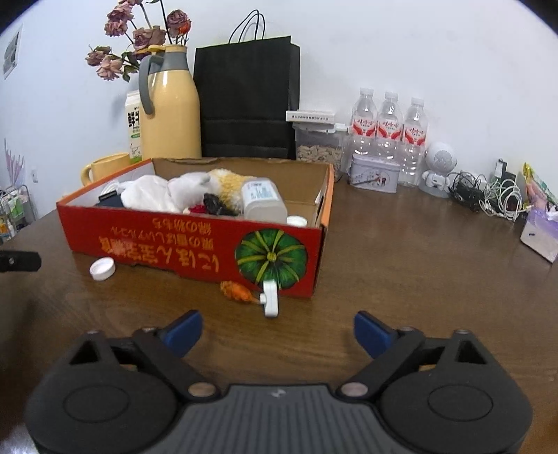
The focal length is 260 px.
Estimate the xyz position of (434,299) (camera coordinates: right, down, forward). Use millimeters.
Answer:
(155, 47, 224)

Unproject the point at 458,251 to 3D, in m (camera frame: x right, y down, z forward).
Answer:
(0.256, -0.001, 0.308)

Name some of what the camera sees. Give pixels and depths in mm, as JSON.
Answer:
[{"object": "red cardboard box", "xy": [195, 244], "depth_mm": 213}, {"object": "white bottle", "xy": [263, 203], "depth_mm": 241}, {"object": "black paper bag", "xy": [247, 101], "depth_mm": 513}]

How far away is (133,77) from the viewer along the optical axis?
2.066 ft

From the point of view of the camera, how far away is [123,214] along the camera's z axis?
213 millimetres

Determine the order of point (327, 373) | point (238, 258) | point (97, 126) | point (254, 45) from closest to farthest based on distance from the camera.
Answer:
point (327, 373), point (238, 258), point (254, 45), point (97, 126)

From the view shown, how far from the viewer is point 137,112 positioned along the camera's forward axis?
52.0cm

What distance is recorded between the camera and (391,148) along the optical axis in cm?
53.3

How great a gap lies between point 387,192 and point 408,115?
8.57 inches

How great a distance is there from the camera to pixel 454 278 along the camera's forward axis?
253mm

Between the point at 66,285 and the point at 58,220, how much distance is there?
0.262 m

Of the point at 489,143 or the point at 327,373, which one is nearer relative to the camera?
the point at 327,373

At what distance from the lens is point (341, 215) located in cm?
38.7

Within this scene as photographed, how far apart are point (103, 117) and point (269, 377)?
107.0 centimetres

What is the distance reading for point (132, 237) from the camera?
22.6 cm

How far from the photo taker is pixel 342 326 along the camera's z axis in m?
0.197

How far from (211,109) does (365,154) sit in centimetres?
38.2
